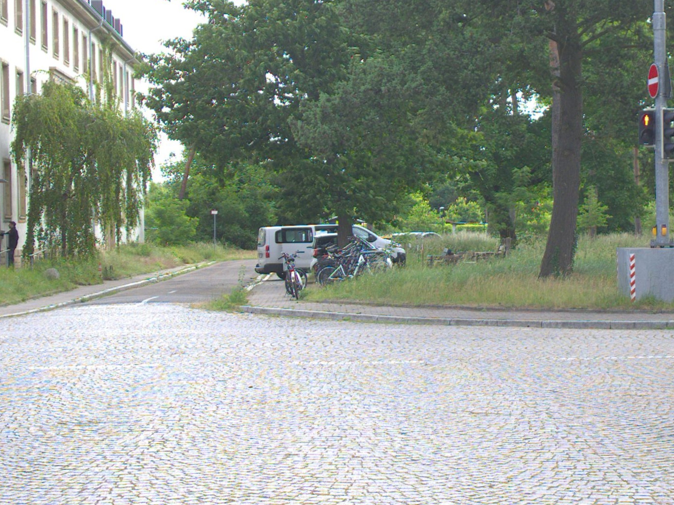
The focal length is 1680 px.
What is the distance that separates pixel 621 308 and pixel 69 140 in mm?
33450

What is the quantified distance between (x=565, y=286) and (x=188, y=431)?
18.8m

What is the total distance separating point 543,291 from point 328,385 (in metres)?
14.7

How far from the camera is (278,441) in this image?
483 inches

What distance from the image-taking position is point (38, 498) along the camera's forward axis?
9.88m

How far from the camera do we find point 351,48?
46573 mm

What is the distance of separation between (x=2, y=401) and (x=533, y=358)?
6.62 metres

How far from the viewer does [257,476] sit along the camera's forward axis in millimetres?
10515

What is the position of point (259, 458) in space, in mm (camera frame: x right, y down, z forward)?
(-523, 1381, 11321)

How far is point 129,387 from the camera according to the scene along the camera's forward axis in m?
16.8

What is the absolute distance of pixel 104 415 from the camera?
47.6 ft

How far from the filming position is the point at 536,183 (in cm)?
6816

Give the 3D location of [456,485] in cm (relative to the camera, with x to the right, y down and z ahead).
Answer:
(72, 140, 1009)

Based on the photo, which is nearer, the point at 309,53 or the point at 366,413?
the point at 366,413

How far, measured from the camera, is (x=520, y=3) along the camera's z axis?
35.0 metres

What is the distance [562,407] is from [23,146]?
4781 cm

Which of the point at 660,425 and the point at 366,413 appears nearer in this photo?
the point at 660,425

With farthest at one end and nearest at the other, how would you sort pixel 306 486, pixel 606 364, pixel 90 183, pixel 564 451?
pixel 90 183 > pixel 606 364 > pixel 564 451 > pixel 306 486

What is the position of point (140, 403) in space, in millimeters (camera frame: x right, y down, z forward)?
(-1780, 1368, 15277)

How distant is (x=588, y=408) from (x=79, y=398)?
4.82 meters

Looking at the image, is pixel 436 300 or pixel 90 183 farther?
pixel 90 183

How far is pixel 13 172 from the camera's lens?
2290 inches

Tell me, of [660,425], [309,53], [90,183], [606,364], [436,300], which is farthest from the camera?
[90,183]
